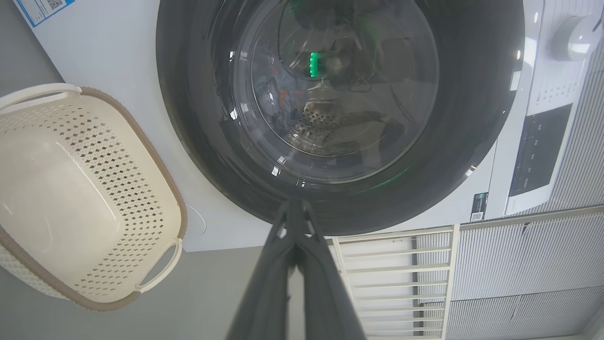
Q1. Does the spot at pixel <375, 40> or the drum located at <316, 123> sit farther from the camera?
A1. the drum located at <316, 123>

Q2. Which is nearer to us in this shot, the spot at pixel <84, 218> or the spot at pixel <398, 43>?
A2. the spot at pixel <398, 43>

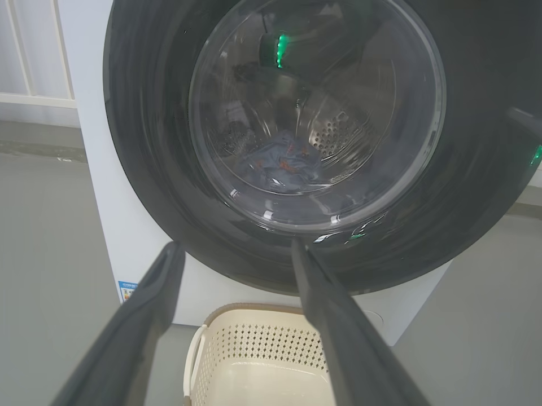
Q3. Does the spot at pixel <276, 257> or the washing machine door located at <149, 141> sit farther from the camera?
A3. the spot at pixel <276, 257>

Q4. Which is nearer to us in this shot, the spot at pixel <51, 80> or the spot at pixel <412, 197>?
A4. the spot at pixel <412, 197>

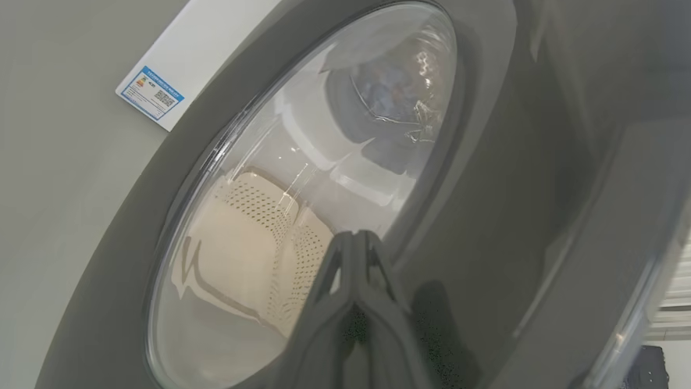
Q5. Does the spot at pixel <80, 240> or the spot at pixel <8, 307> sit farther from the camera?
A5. the spot at pixel <80, 240>

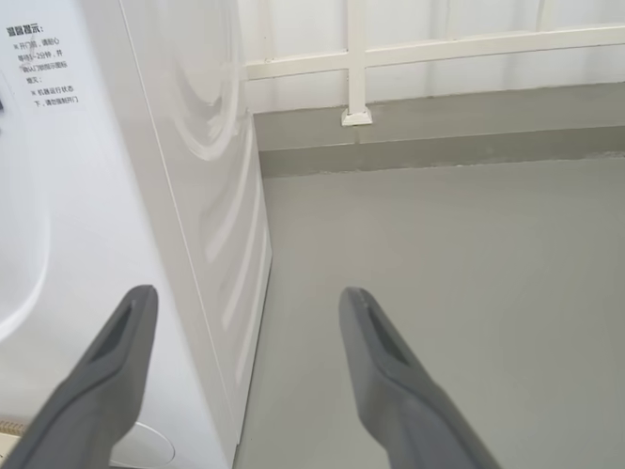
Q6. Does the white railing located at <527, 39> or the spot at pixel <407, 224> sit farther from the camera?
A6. the white railing located at <527, 39>

